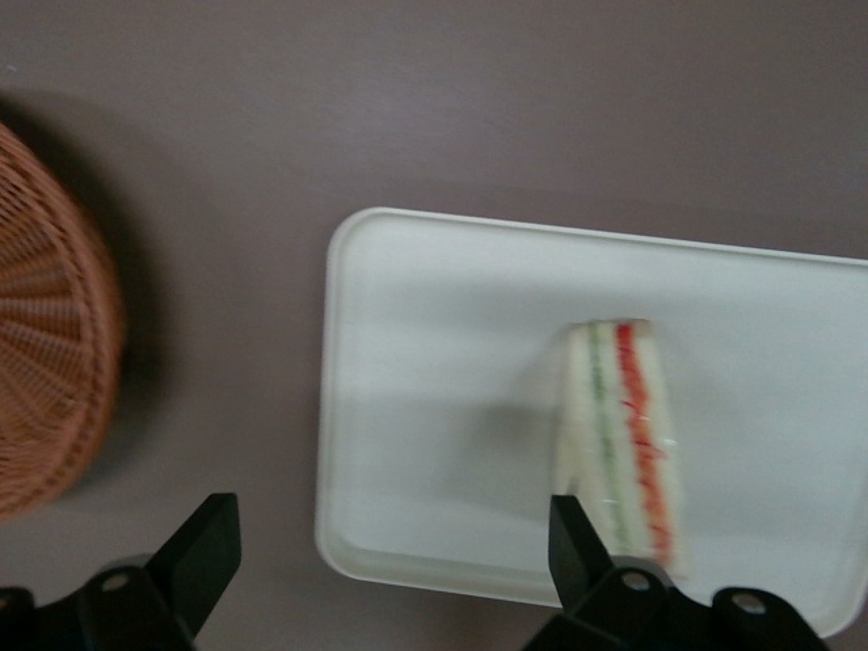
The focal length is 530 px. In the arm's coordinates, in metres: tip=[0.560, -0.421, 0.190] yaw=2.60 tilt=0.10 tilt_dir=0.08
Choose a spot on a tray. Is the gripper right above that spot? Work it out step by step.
Tray: at (446, 353)
Spot straight below the gripper: (441, 348)
Gap right in the image ≈ 0.003 m
Gap up in the image ≈ -0.004 m
Image right, in the arm's axes = (cos(yaw), sin(yaw)) = (cos(2.60), sin(2.60)) = (-0.857, 0.516)
Image up, in the arm's axes = (-sin(yaw), cos(yaw)) = (-0.516, -0.857)
Move = gap right × image right + gap up × image up = 0.003 × (-0.857, 0.516) + (-0.004) × (-0.516, -0.857) = (-0.001, 0.005) m
Goal = tip + move = (0.560, -0.421) + (-0.001, 0.005) = (0.559, -0.416) m
Length of the move = √((-0.001)² + 0.005²) = 0.005 m
Lined up (within 0.02 m)? 0.005 < 0.02, so yes
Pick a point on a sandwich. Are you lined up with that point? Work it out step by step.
Sandwich: at (624, 436)
Spot straight below the gripper: (441, 348)
Gap right in the image ≈ 0.102 m
Gap up in the image ≈ -0.030 m
Image right, in the arm's axes = (cos(yaw), sin(yaw)) = (cos(2.60), sin(2.60)) = (-0.857, 0.516)
Image up, in the arm's axes = (-sin(yaw), cos(yaw)) = (-0.516, -0.857)
Move = gap right × image right + gap up × image up = 0.102 × (-0.857, 0.516) + (-0.030) × (-0.516, -0.857) = (-0.072, 0.078) m
Goal = tip + move = (0.560, -0.421) + (-0.072, 0.078) = (0.488, -0.343) m
Length of the move = √((-0.072)² + 0.078²) = 0.106 m
Lined up (within 0.02 m)? 0.106 ≥ 0.02, so no
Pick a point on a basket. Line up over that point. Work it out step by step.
Basket: at (48, 366)
Spot straight below the gripper: (441, 348)
Gap right in the image ≈ -0.269 m
Gap up in the image ≈ -0.013 m
Image right, in the arm's axes = (cos(yaw), sin(yaw)) = (cos(2.60), sin(2.60)) = (-0.857, 0.516)
Image up, in the arm's axes = (-sin(yaw), cos(yaw)) = (-0.516, -0.857)
Move = gap right × image right + gap up × image up = -0.269 × (-0.857, 0.516) + (-0.013) × (-0.516, -0.857) = (0.237, -0.128) m
Goal = tip + move = (0.560, -0.421) + (0.237, -0.128) = (0.797, -0.549) m
Length of the move = √(0.237² + (-0.128)²) = 0.269 m
Already lined up (within 0.02 m)? 0.269 ≥ 0.02, so no
